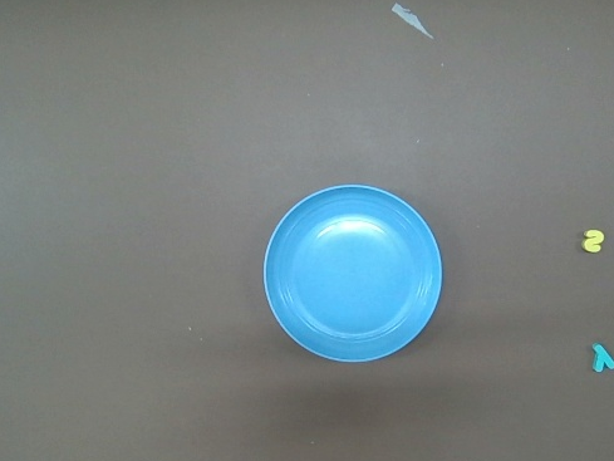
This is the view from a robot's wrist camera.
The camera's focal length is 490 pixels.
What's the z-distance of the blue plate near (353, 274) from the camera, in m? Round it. 0.56
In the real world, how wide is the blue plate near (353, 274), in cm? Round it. 20
